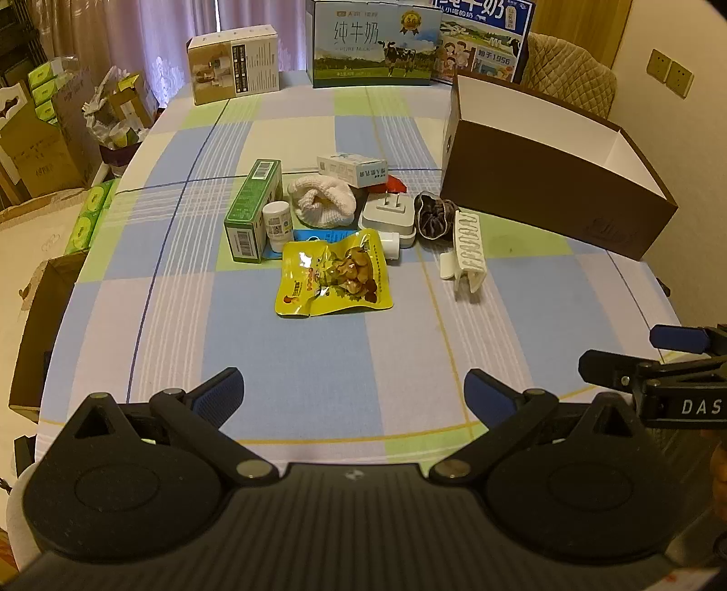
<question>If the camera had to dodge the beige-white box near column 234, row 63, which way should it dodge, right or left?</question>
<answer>Right.</answer>
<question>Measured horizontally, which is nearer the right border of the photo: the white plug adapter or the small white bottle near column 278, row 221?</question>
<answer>The white plug adapter.</answer>
